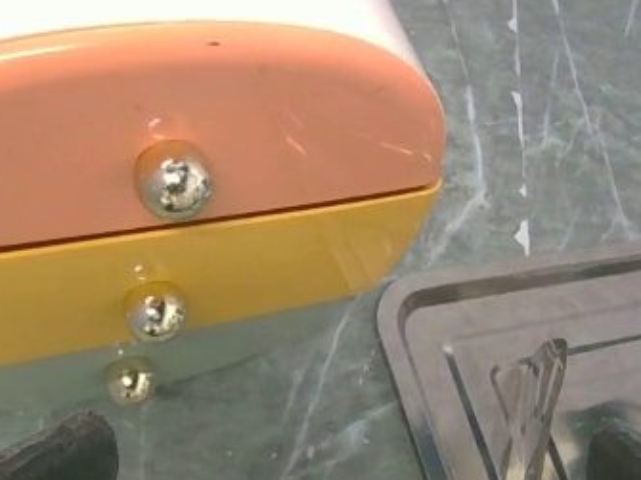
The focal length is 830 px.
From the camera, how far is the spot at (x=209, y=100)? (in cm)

The estimated depth of the spot at (x=209, y=100) from the camera is 23.2cm.

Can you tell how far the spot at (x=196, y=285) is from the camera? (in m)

Seen from the camera, the spot at (x=196, y=285) lies at a depth of 0.310m.

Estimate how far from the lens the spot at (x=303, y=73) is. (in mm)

From where the picture was taken, the spot at (x=303, y=73) is about 237mm away.

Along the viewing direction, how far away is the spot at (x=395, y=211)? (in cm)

The distance between the lens and the spot at (x=395, y=211) is 31.9cm.

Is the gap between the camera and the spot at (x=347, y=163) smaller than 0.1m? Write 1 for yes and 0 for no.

0

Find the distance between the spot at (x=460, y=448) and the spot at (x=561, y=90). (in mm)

From the spot at (x=460, y=448) to the spot at (x=561, y=90) it is 309mm.

